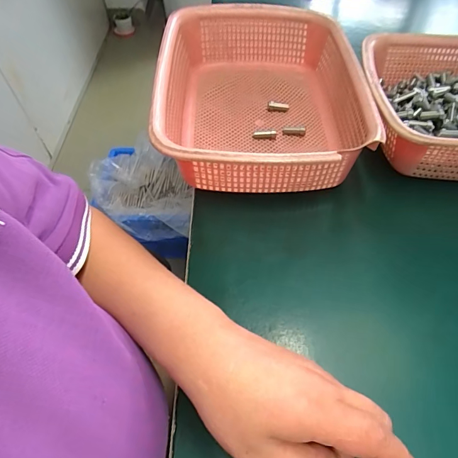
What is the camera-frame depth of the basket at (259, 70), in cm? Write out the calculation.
Edge pixels: (149, 124), (383, 126)
True span parallel to the image plane ≈ 27.1 cm
Span in pixels = √((383 − 149)² + (126 − 124)²) = 234 px
Focal length ≈ 370 px
Distance from the camera = focal length × true span ÷ span in pixels = 370 × 27.1 ÷ 234 = 42.9 cm
